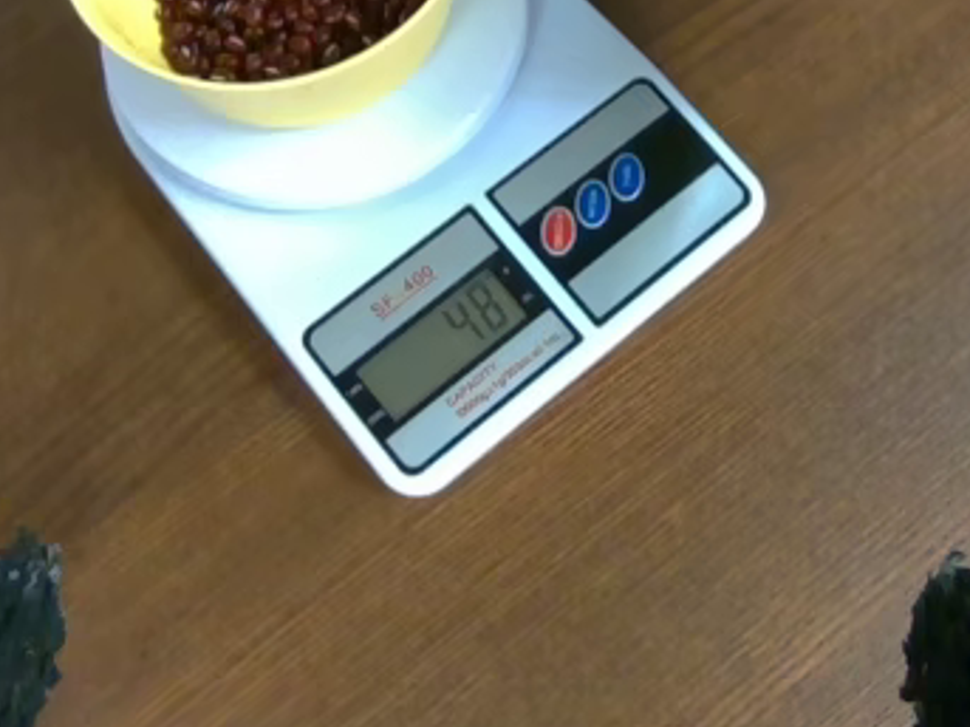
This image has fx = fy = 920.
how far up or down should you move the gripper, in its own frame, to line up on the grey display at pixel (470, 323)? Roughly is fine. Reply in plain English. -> The TCP, moving up or down in the gripper's frame to center on the grey display at pixel (470, 323), needs to go 6 centimetres down.
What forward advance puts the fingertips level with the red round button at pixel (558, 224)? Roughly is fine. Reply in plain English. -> Projected onto the approach axis, the distance from the fingertips to the red round button at pixel (558, 224) comes to 20 centimetres.
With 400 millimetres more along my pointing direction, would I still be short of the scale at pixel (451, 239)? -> nope
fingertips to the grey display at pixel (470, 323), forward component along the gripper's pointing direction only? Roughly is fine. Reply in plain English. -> Along where the gripper points, the separation between its tips and the grey display at pixel (470, 323) is 18 centimetres.
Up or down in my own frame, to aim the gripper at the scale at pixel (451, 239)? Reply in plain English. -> For pointing at the scale at pixel (451, 239), the required vertical shift in the gripper's frame is down.
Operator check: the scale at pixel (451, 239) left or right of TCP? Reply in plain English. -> With the gripper as reference, the scale at pixel (451, 239) sits to the left.
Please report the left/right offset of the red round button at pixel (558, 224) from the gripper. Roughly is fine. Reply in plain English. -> Lining my fingers up with the red round button at pixel (558, 224) takes a sideways move of 2 centimetres to the right.
